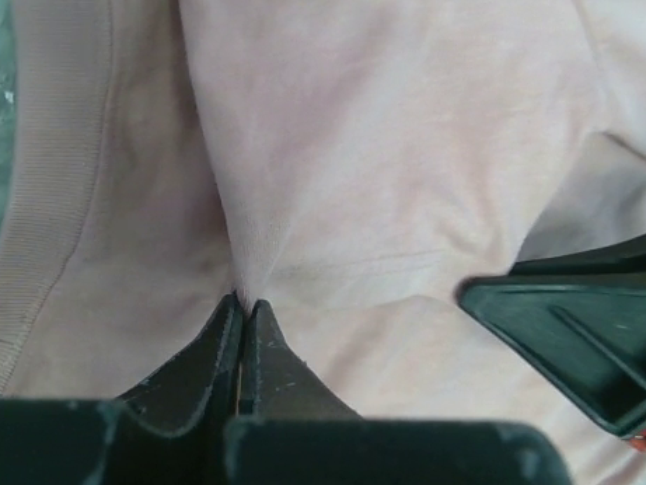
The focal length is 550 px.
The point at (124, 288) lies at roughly 0.176 meters from the camera.
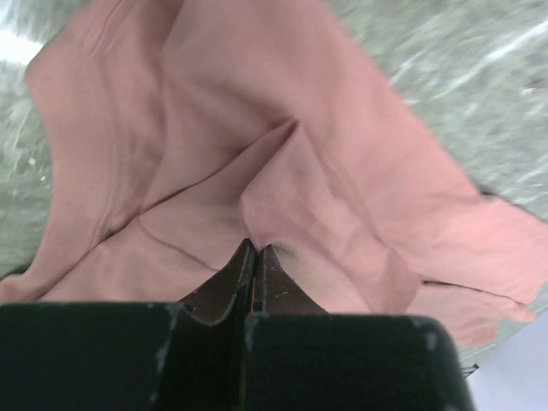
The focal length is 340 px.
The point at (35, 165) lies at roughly 0.141 meters from the camera.
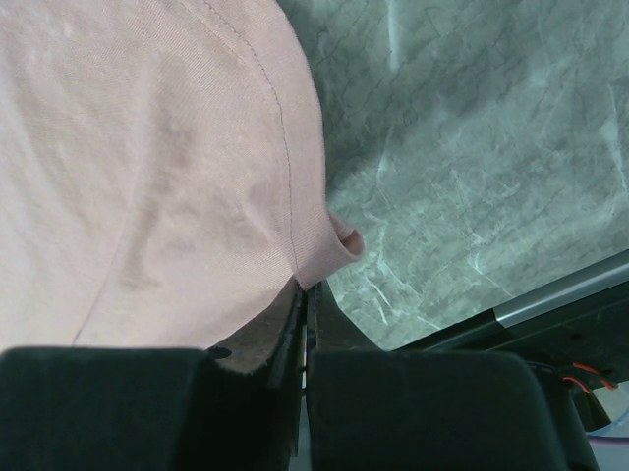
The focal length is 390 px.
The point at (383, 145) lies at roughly 0.166 meters from the camera.
